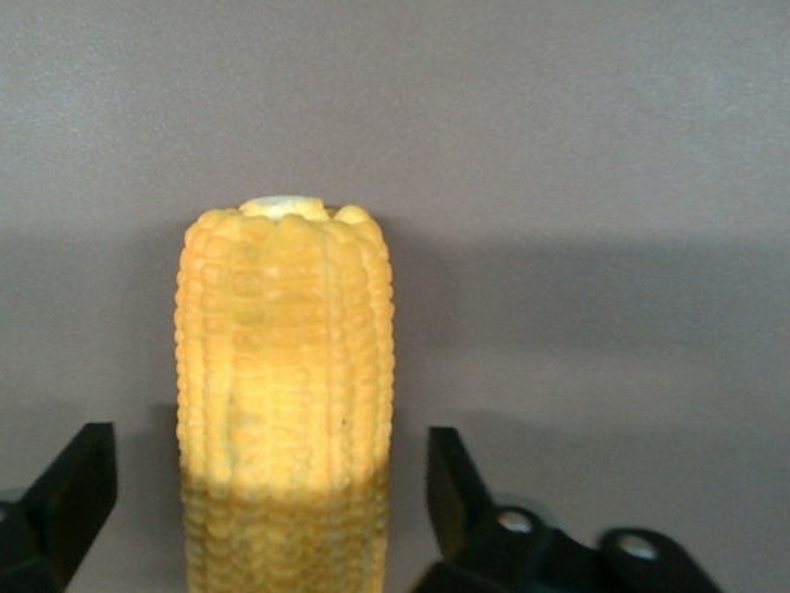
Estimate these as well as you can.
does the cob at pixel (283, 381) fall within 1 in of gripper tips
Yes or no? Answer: No.
